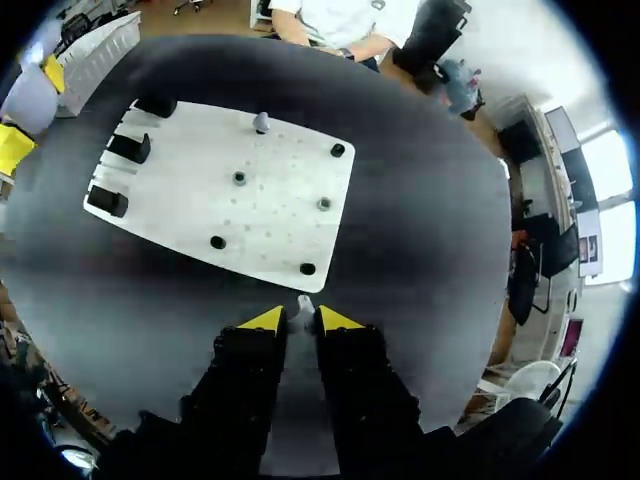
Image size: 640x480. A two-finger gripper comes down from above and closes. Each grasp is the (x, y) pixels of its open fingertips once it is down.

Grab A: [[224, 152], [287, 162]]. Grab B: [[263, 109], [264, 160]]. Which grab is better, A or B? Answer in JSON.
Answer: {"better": "B", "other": "misses"}

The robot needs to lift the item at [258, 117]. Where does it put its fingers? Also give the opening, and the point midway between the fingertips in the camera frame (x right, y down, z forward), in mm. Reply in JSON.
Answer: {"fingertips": [[242, 133], [278, 132]], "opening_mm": 35, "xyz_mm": [-46, -97, 186]}

